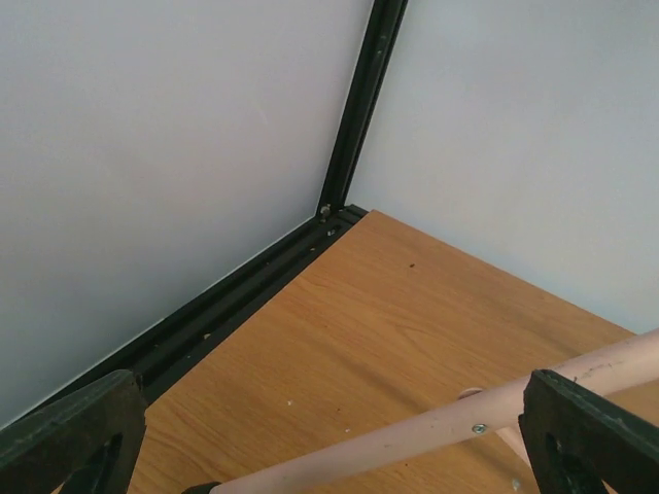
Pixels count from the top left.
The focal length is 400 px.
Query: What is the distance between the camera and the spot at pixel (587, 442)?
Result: 2.8 in
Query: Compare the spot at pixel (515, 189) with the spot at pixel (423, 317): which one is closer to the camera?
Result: the spot at pixel (423, 317)
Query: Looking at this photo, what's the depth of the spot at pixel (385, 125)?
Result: 20.4 in
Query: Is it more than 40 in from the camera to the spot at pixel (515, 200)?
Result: nope
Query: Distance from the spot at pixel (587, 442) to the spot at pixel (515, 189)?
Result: 17.7 in
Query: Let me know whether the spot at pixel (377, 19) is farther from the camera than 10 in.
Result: yep
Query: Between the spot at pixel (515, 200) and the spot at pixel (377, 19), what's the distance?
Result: 10.4 in
